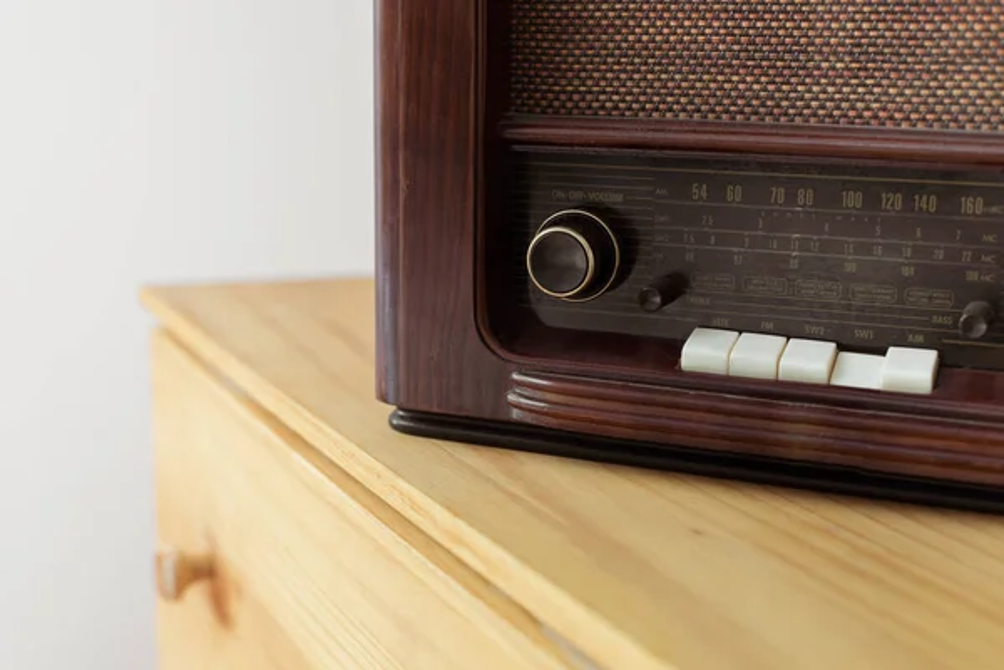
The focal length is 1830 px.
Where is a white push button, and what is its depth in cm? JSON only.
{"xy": [757, 355], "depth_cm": 76.5}
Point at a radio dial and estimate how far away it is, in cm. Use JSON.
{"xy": [574, 257], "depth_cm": 79.9}
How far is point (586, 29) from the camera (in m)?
0.787
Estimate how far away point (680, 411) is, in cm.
77.8
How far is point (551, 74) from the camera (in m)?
0.800
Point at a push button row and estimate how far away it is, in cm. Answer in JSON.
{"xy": [809, 362], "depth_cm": 75.7}
